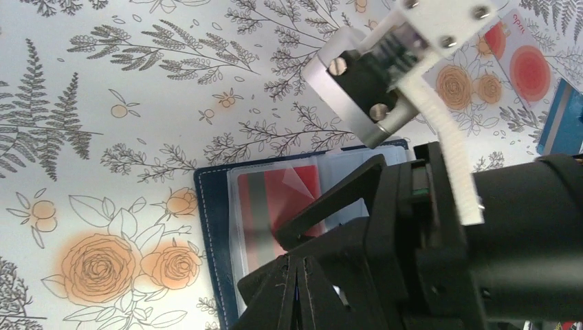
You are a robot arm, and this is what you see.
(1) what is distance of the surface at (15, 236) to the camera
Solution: 6.2 inches or so.
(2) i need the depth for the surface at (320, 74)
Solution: Around 3.9 inches.
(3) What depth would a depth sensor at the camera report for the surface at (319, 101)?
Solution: It's 8.4 inches away.
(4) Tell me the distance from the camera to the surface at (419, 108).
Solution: 3.7 inches from the camera.
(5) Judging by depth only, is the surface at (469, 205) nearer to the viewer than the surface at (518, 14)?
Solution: yes
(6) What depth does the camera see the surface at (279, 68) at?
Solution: Estimated at 8.1 inches.
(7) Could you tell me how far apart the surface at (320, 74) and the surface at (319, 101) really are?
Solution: roughly 4.6 inches
